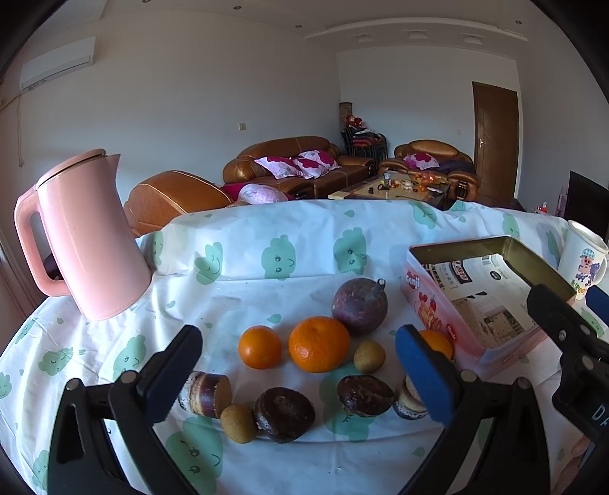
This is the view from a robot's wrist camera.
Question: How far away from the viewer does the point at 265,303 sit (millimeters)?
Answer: Approx. 240 mm.

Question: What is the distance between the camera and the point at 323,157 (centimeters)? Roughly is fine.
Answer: Approx. 292 cm.

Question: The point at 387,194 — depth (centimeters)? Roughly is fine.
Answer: Approx. 160 cm.

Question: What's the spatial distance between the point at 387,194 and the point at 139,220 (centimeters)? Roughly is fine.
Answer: Approx. 179 cm.

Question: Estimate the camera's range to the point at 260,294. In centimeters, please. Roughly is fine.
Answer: Approx. 26 cm.

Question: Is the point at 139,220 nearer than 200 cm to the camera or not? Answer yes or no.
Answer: Yes.

